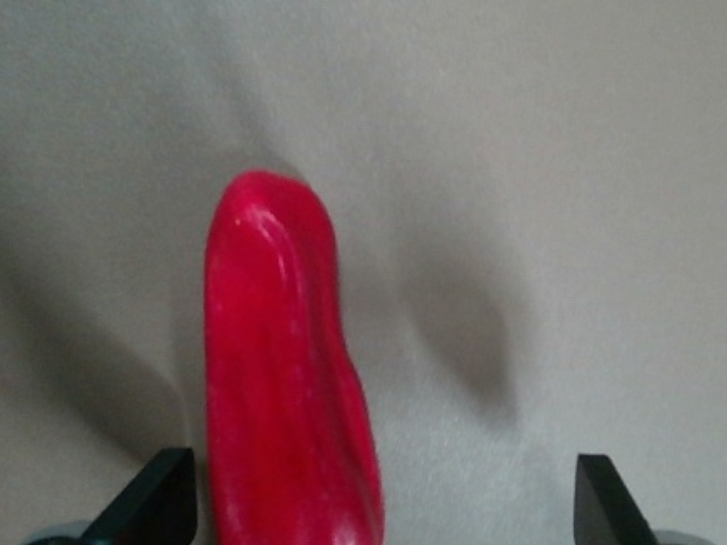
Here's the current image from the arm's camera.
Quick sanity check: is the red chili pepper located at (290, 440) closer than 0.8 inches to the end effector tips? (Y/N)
N

